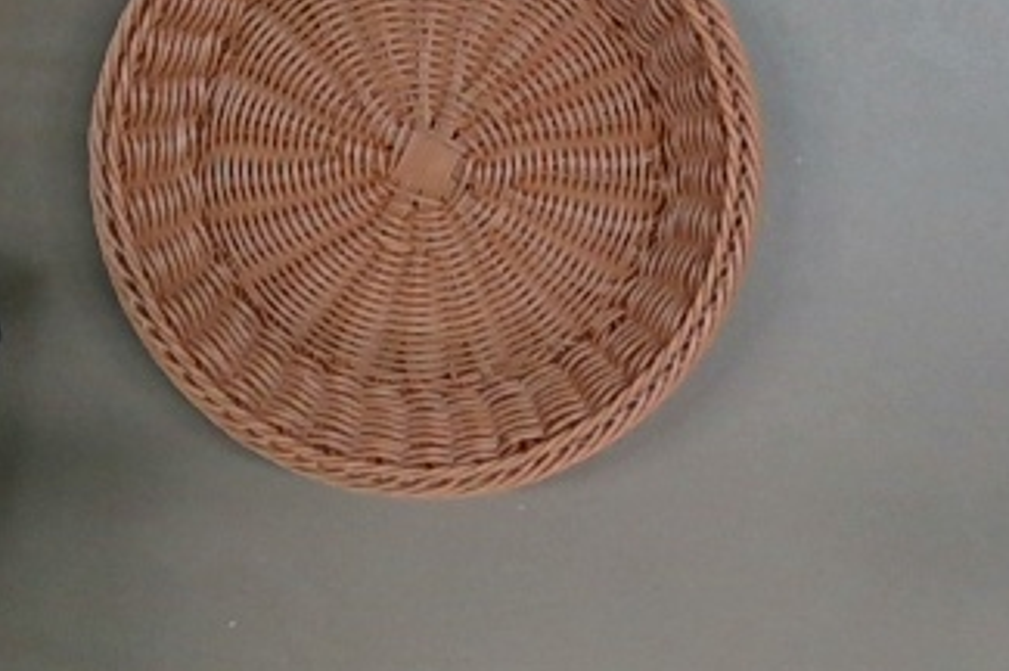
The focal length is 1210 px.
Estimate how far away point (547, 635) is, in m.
0.606
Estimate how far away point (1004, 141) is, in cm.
57.4
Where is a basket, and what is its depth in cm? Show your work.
Pixel: (423, 116)
Edges: (91, 161), (759, 161)
Span in pixels = 759 − 91 = 668 px
True span ≈ 29.0 cm
Distance from the camera = focal length × true span ÷ span in pixels = 1210 × 29.0 ÷ 668 = 52.5 cm
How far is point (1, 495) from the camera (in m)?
0.595
